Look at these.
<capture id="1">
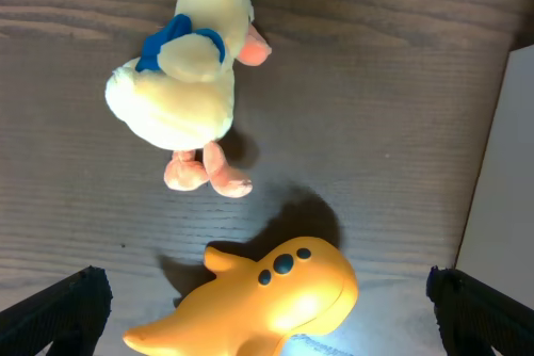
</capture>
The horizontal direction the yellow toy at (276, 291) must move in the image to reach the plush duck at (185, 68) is left.
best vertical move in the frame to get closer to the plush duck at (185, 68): up
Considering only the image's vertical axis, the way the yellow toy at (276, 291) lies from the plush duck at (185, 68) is down.
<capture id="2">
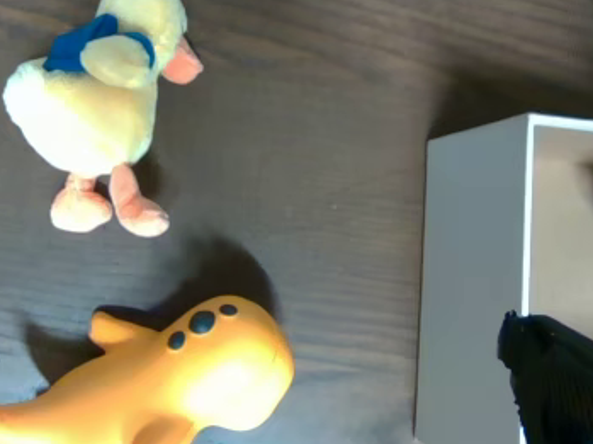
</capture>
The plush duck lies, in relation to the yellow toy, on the left side of it in the image.
